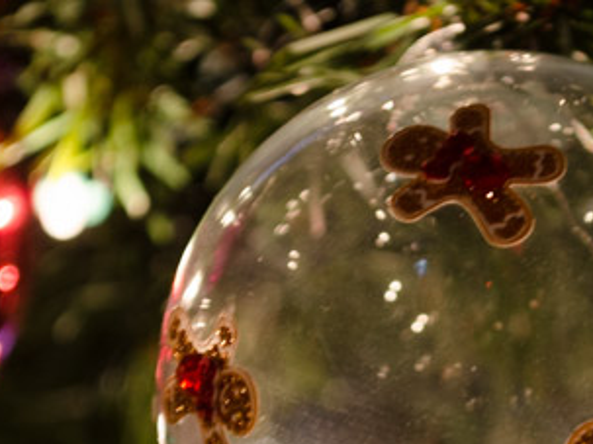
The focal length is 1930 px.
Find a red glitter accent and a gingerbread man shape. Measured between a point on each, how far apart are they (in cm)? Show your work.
Red glitter accent: at (470, 165), depth ≈ 22.7 cm
Gingerbread man shape: at (468, 175), depth ≈ 22.6 cm
Offset across the image ≈ 0.1 cm
Depth offset = 22.7 − 22.6 = 0.1 cm
Total distance = √(offset across the image² + depth offset²) = √(0.1² + 0.1²) = 0.1 cm
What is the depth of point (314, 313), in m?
0.22
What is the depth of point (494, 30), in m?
0.28
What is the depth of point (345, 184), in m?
0.23
